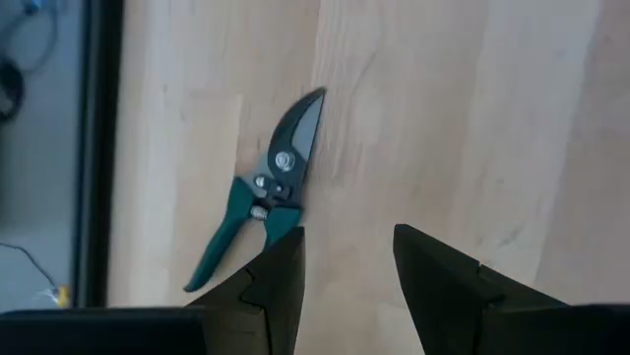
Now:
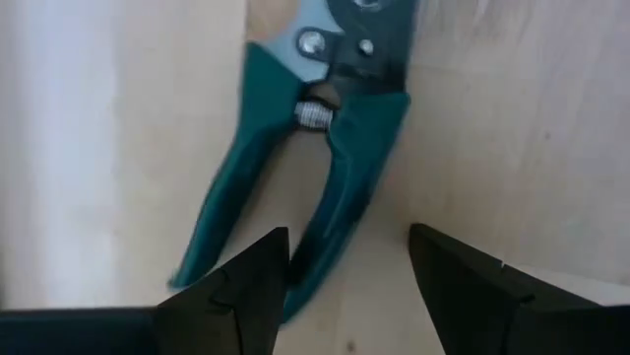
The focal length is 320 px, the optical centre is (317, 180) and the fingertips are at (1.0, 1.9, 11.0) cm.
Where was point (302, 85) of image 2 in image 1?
[255, 199]
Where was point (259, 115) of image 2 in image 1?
[234, 212]
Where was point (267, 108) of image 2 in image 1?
[238, 209]
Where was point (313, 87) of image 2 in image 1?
[260, 200]
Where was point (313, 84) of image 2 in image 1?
[260, 199]
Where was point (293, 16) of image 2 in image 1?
[254, 168]
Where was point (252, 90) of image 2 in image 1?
[232, 200]
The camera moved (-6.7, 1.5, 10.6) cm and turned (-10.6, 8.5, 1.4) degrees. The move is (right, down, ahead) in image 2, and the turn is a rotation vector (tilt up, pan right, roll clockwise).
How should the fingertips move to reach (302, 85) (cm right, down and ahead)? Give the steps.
In image 1: (255, 199)
Lens distortion: small
Without the rotation = (255, 199) rotated by (10.6, -8.5, -1.4) degrees = (203, 141)
Parallax in x = 203 - 302 = -99 px
Pixels from centre = 203 - 317 = -114 px
Depth = (focal length * move right - pixels from centre * move ahead) / parallax = (320 * (-6.7) - (-114) * 10.6) / (-99) = (-2144 - (-1208.4)) / (-99) = -935.6 / (-99) = 9.5 cm
Right of the camera = (x - centre x) * depth / focal length = (302 - 317) * 9.5 / 320 = -0.4 cm
Down from the camera = (y - centre y) * depth / focal length = (85 - 180) * 9.5 / 320 = -2.8 cm
From the fingertips = (right, down, depth) - fingertips = (-0.4, -2.8, 9.5) - (1.0, 1.9, 11.0) = (-1.4, -4.7, -1.5) cm
Between the fingers? no
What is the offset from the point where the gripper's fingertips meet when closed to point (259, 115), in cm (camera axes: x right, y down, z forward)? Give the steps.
In image 1: (234, 212)
Lens distortion: small
Without the rotation = (234, 212) rotated by (10.6, -8.5, -1.4) degrees = (181, 155)
Parallax in x = 181 - 259 = -78 px
Pixels from centre = 181 - 317 = -136 px
Depth = (focal length * move right - pixels from centre * move ahead) / parallax = (320 * (-6.7) - (-136) * 10.6) / (-78) = (-2144 - (-1441.6)) / (-78) = -702.4 / (-78) = 9.0 cm
Right of the camera = (x - centre x) * depth / focal length = (259 - 317) * 9.0 / 320 = -1.6 cm
Down from the camera = (y - centre y) * depth / focal length = (115 - 180) * 9.0 / 320 = -1.8 cm
From the fingertips = (right, down, depth) - fingertips = (-1.6, -1.8, 9.0) - (1.0, 1.9, 11.0) = (-2.6, -3.7, -2.0) cm
Between the fingers? no
